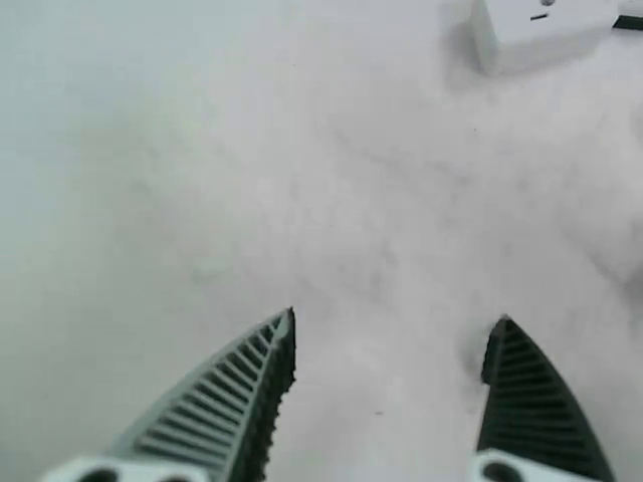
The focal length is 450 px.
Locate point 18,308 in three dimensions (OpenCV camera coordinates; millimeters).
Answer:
(-134, 30, 201)

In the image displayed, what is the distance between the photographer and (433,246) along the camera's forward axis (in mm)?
181

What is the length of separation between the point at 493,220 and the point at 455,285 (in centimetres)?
3.0

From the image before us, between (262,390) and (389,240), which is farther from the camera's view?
(389,240)

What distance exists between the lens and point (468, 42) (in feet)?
0.640

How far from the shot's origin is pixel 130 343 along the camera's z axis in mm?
192

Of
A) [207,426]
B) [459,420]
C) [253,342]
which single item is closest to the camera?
[207,426]

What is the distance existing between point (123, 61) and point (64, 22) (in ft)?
0.138

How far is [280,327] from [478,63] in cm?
14.5

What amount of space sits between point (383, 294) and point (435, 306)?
0.068 feet

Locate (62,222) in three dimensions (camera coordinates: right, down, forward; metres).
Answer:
(-0.117, -0.009, 0.207)

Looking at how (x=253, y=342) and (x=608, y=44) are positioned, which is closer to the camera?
(x=253, y=342)

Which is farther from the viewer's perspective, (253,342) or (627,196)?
(627,196)

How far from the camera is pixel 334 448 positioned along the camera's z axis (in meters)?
0.173

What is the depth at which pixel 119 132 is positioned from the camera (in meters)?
0.212

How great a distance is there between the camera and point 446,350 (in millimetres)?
174

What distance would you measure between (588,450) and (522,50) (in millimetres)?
151

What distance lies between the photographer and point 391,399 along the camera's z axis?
173 millimetres

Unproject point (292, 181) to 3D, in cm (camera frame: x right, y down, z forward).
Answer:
(-1.2, -2.6, 19.5)

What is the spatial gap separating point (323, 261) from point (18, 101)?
17.1 cm

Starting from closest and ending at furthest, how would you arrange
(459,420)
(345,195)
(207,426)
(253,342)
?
1. (207,426)
2. (253,342)
3. (459,420)
4. (345,195)

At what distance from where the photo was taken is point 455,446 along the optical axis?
0.549 ft

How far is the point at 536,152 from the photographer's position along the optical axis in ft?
0.599
